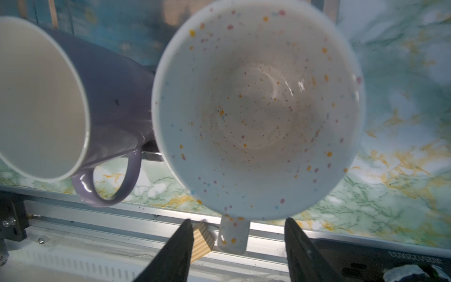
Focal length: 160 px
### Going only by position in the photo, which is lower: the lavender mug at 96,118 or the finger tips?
the finger tips

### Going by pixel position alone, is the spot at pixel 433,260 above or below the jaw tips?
below

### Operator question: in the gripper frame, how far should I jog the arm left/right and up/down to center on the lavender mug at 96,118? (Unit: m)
0.078 meters left, then 0.058 meters up

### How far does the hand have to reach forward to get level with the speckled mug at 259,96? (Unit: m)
0.086 meters

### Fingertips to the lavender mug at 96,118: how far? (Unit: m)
0.099 meters

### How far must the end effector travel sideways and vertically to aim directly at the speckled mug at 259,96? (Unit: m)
0.022 meters right, then 0.054 meters up

